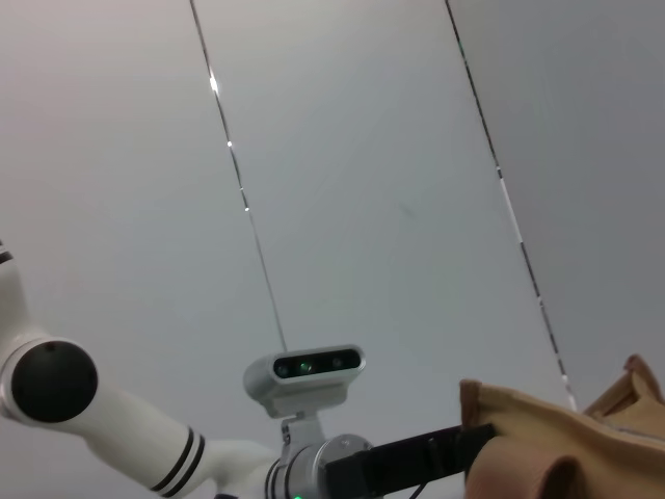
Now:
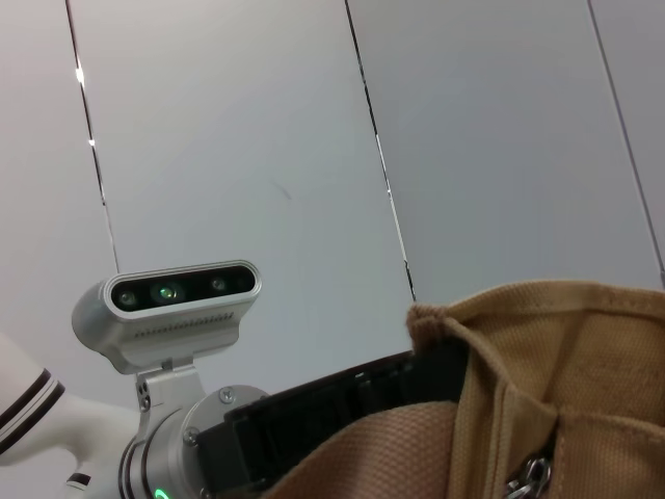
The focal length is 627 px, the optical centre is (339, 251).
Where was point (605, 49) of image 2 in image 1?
out of view
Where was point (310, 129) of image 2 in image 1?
[421, 149]
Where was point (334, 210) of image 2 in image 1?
[450, 222]
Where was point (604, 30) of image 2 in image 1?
out of view
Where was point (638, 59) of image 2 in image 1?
out of view
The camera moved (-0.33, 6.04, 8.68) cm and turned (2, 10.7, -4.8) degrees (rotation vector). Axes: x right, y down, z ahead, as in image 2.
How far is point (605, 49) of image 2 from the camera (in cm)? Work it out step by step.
Same point in image 1: out of view, so can't triangulate
Depth ≈ 65.5 cm
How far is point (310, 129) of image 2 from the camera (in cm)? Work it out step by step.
Same point in image 1: (421, 149)
Lens distortion: small
With the camera's turn undone = (421, 149) rotated by (-2, -10.7, 4.8) degrees = (311, 174)
Shift in y = 174 - 129 = 45 px
Pixels from centre = 174 - 251 = -77 px
Depth = (focal length * move down - pixels from centre * move ahead) / shift = (627 * 6.04 - (-77) * 8.68) / 45 = (3787.08 - (-668.36)) / 45 = 4455.44 / 45 = 99.0 cm
